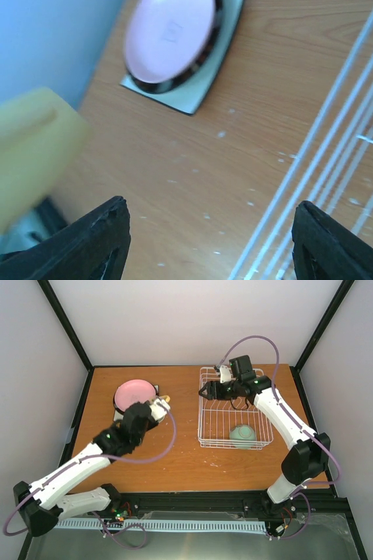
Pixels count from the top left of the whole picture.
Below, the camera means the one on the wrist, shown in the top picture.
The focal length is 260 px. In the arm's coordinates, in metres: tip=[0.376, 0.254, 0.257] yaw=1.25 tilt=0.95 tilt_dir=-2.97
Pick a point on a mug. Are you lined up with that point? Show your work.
Mug: pixel (33, 149)
Going straight down, the gripper lands at: (336, 206)
Gap right in the image ≈ -0.164 m
Gap up in the image ≈ 0.043 m
Image right, in the arm's axes = (cos(yaw), sin(yaw)) = (cos(1.25), sin(1.25)) = (0.315, 0.949)
Image up, in the arm's axes = (-sin(yaw), cos(yaw)) = (-0.949, 0.315)
Move = gap right × image right + gap up × image up = -0.164 × (0.315, 0.949) + 0.043 × (-0.949, 0.315) = (-0.092, -0.142) m
New position = tip + move = (0.376, 0.254) + (-0.092, -0.142) = (0.284, 0.112) m
Distance to move = √((-0.092)² + (-0.142)²) = 0.169 m
Lined up (within 0.02 m)? 0.169 ≥ 0.02, so no
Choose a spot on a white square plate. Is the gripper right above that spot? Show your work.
White square plate: pixel (197, 93)
Going straight down, the gripper lands at: (336, 206)
Gap right in the image ≈ -0.172 m
Gap up in the image ≈ 0.171 m
Image right, in the arm's axes = (cos(yaw), sin(yaw)) = (cos(1.25), sin(1.25)) = (0.315, 0.949)
Image up, in the arm's axes = (-sin(yaw), cos(yaw)) = (-0.949, 0.315)
Move = gap right × image right + gap up × image up = -0.172 × (0.315, 0.949) + 0.171 × (-0.949, 0.315) = (-0.216, -0.109) m
New position = tip + move = (0.376, 0.254) + (-0.216, -0.109) = (0.160, 0.145) m
Distance to move = √((-0.216)² + (-0.109)²) = 0.242 m
Lined up (within 0.02 m)? 0.242 ≥ 0.02, so no
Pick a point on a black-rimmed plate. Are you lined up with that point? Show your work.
Black-rimmed plate: pixel (158, 85)
Going straight down, the gripper lands at: (336, 206)
Gap right in the image ≈ -0.234 m
Gap up in the image ≈ 0.192 m
Image right, in the arm's axes = (cos(yaw), sin(yaw)) = (cos(1.25), sin(1.25)) = (0.315, 0.949)
Image up, in the arm's axes = (-sin(yaw), cos(yaw)) = (-0.949, 0.315)
Move = gap right × image right + gap up × image up = -0.234 × (0.315, 0.949) + 0.192 × (-0.949, 0.315) = (-0.256, -0.162) m
New position = tip + move = (0.376, 0.254) + (-0.256, -0.162) = (0.120, 0.092) m
Distance to move = √((-0.256)² + (-0.162)²) = 0.303 m
Lined up (within 0.02 m)? 0.303 ≥ 0.02, so no
